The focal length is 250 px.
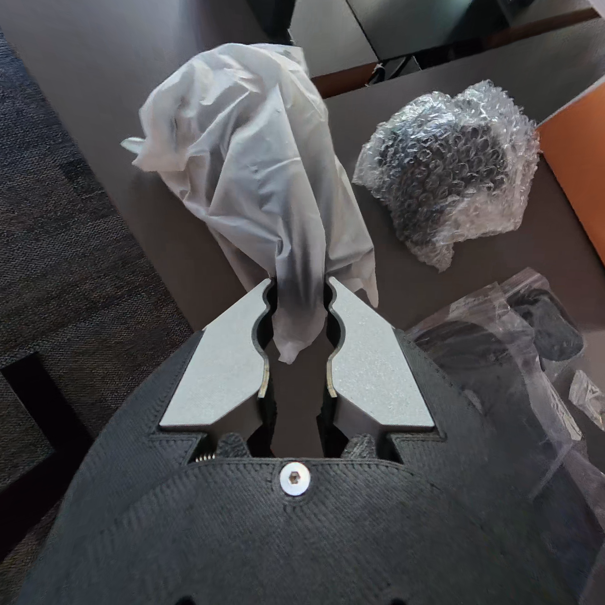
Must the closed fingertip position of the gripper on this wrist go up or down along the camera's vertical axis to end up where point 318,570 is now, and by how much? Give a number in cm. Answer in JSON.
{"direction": "down", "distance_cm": 5.6}

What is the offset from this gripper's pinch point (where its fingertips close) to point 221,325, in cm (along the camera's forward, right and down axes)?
(-5.6, -3.0, 2.3)

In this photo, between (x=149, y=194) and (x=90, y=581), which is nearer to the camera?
(x=90, y=581)

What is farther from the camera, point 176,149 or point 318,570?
point 176,149

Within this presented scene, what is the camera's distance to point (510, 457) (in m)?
0.23

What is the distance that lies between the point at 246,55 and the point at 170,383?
0.17 metres

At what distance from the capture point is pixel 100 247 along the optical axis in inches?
29.41

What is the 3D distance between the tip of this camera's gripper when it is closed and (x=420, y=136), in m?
0.14

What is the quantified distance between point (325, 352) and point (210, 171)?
137 millimetres

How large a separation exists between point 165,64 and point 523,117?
293mm

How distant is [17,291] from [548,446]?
3.583 ft

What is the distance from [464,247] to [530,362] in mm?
132

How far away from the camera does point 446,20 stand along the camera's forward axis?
0.29 meters

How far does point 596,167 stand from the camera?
0.29m

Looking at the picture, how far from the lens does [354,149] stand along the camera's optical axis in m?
0.22

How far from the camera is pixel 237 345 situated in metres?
0.09

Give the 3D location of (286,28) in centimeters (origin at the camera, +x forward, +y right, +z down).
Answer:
(20.5, -1.3, -22.1)

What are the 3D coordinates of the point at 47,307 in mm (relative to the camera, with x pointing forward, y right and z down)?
(689, -692, 13)

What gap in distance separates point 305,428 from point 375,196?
0.619 ft

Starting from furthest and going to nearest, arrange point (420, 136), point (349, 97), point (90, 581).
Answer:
point (349, 97) → point (420, 136) → point (90, 581)

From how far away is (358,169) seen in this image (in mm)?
209

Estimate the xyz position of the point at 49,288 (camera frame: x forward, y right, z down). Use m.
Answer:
(0.695, -0.694, -0.038)

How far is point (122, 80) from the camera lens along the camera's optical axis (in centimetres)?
16.6

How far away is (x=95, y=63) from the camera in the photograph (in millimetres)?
162

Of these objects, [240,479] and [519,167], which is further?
[519,167]

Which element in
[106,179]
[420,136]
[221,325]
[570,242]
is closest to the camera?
[221,325]

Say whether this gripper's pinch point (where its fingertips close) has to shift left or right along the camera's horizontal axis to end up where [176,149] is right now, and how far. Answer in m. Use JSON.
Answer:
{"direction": "left", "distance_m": 0.072}
